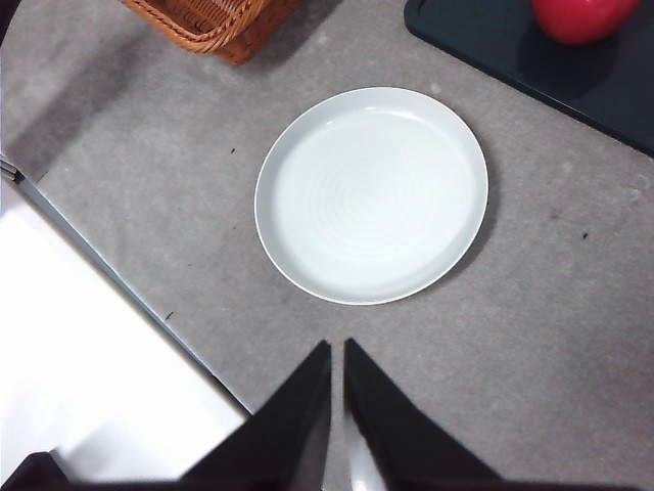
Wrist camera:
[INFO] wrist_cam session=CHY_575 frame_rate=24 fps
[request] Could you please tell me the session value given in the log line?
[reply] CHY_575
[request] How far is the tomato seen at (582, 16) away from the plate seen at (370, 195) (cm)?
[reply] roughly 19.7cm
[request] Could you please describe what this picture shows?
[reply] A round white plate sits on a grey, stone-like surface, with part of a brown wicker basket and a red rounded item on a dark tray at the top, a white surface at the lower left and black gripper fingers at the bottom.
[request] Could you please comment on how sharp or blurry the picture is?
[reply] The plate and tabletop are fairly clear, while the gripper fingers at the bottom look blurred.
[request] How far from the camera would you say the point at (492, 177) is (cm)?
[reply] roughly 36.0cm
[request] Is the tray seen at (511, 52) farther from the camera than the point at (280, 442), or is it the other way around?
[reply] the tray seen at (511, 52)
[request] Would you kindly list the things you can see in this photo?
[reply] White plate, wicker basket, dark tray, red rounded item, black gripper fingers.
